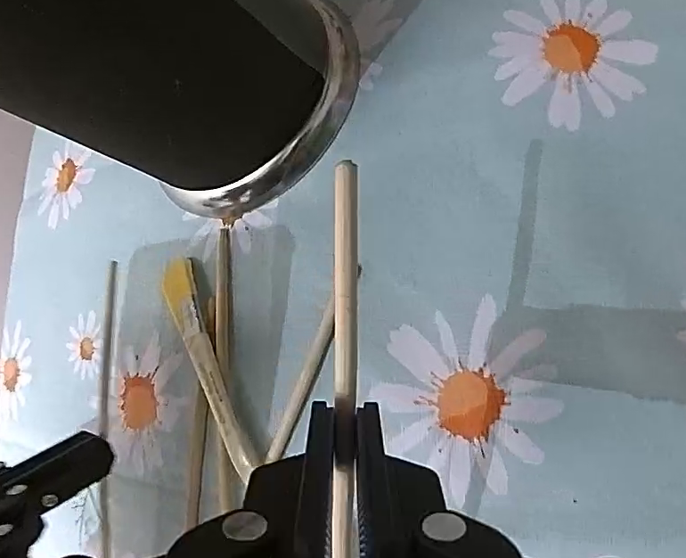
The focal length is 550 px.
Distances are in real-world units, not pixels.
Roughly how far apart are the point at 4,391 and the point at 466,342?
301 mm

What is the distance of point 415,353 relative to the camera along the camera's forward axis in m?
0.186

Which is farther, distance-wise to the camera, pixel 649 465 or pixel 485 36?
pixel 485 36

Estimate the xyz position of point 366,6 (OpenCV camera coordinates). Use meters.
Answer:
(0.011, -0.123, 0.225)

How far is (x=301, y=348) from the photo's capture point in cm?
20.7

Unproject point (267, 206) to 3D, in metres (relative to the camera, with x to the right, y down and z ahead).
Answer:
(-0.032, -0.031, 0.228)

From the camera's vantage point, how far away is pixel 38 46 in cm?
12.7

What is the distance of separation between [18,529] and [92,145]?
0.470 ft

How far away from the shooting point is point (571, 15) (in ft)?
0.588

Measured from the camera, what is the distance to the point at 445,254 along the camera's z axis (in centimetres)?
18.7

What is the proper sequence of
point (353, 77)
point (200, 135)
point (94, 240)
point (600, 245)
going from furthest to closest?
1. point (94, 240)
2. point (353, 77)
3. point (200, 135)
4. point (600, 245)

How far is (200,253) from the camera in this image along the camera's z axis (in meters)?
0.241

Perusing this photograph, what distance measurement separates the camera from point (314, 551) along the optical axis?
3.03 inches

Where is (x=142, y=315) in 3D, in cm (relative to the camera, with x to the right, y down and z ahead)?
(-9.7, 1.7, 25.3)

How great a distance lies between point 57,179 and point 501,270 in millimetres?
282

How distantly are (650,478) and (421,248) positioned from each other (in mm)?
111

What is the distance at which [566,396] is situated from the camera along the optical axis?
159mm

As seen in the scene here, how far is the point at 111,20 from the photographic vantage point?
5.29 inches

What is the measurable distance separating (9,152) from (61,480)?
4.873ft

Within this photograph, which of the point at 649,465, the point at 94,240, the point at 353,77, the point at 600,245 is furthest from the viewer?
the point at 94,240

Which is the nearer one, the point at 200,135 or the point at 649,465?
the point at 649,465

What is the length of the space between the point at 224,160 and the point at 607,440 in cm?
17.2

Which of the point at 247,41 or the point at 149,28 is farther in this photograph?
the point at 247,41
